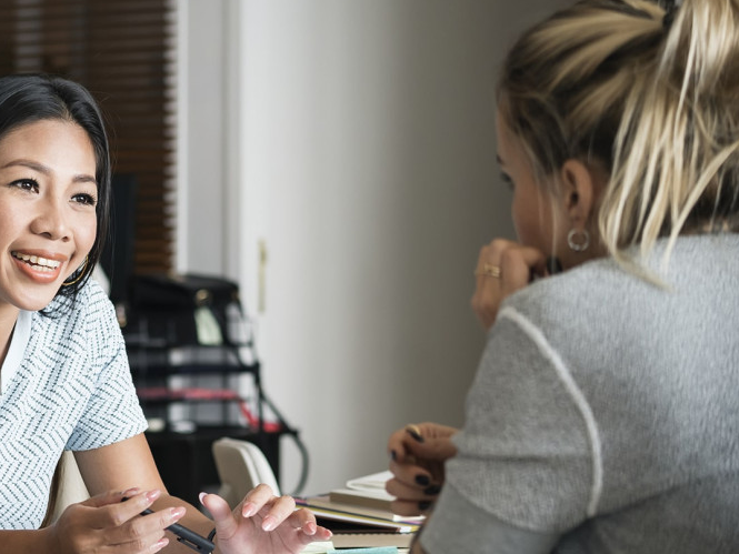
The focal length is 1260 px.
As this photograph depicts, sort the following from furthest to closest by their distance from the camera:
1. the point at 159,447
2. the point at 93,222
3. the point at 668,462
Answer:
the point at 159,447 > the point at 93,222 > the point at 668,462

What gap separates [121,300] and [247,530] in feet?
8.13

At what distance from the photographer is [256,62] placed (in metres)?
4.43

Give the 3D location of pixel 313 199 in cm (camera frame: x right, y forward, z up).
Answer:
(-20, 440, 27)

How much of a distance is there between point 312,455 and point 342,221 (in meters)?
0.83

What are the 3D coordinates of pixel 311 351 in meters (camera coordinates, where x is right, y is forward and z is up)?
(-0.20, 4.39, -0.26)

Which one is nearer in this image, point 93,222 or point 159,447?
point 93,222

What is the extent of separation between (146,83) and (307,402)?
1335 millimetres

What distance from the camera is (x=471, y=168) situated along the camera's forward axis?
14.5 ft

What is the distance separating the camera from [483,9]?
4440mm

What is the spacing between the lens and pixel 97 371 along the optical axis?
1781 millimetres

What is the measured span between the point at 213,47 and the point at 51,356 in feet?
9.75

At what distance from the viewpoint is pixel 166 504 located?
1.60 metres

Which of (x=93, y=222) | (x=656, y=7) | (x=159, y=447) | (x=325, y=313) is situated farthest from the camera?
(x=325, y=313)

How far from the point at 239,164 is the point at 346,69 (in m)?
0.50

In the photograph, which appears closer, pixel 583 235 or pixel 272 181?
pixel 583 235

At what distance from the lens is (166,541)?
1383 mm

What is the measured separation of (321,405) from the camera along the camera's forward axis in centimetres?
440

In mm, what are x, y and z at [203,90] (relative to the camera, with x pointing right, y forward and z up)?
(-605, 4568, 683)

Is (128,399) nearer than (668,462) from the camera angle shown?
No

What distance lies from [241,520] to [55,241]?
1.70ft

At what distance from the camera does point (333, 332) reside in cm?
441

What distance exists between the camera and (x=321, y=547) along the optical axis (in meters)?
1.54
